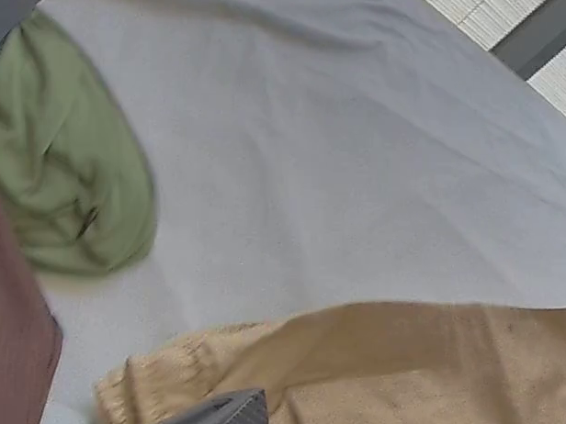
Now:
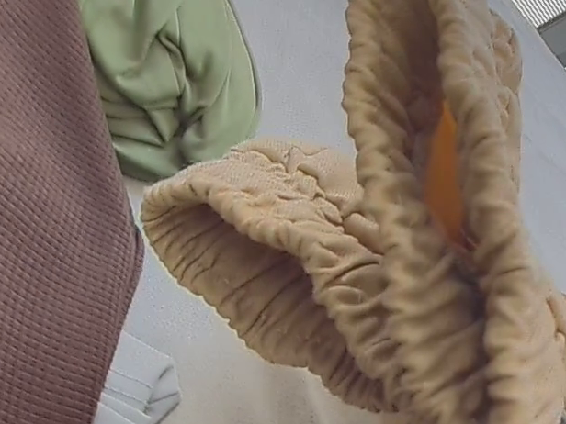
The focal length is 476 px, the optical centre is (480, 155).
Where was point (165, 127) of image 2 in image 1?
[69, 229]
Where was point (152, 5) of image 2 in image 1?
[39, 131]
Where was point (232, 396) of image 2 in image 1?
out of view
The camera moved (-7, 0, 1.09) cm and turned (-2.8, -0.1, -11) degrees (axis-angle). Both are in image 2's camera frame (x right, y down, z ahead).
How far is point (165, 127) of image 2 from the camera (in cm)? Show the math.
Same point in image 1: (69, 229)
Lens distortion: too large to triangulate
Estimated depth ≈ 17.1 cm
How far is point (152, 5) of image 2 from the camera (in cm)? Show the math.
Same point in image 1: (39, 131)
Lens distortion: too large to triangulate
Estimated depth ≈ 16.2 cm
